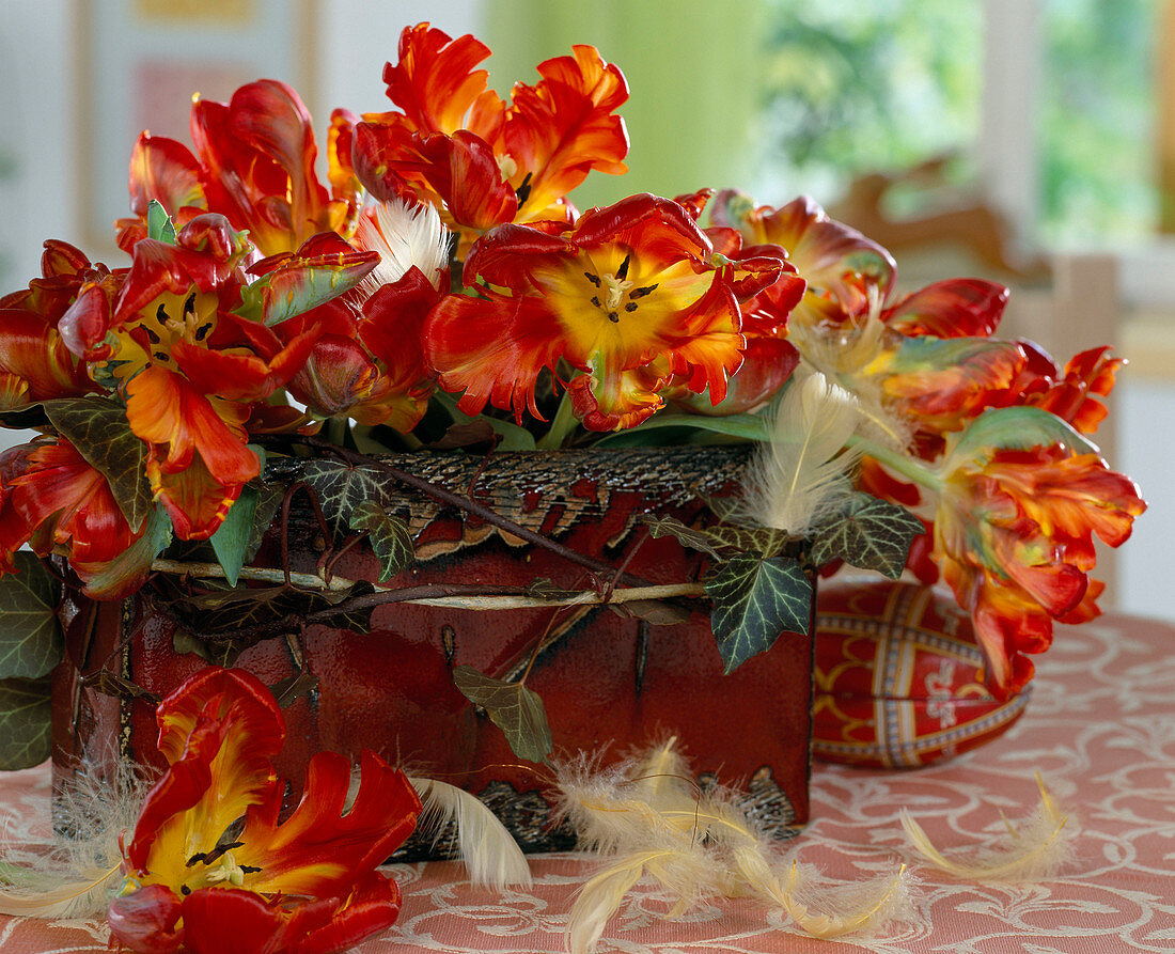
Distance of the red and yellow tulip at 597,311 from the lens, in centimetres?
61.0 centimetres.
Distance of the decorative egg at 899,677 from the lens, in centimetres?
78.0 centimetres.
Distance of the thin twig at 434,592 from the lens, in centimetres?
63.7 centimetres.
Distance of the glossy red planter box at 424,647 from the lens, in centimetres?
66.0 centimetres.
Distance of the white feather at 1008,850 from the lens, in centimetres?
69.8 centimetres.
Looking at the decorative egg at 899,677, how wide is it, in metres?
0.079 metres.
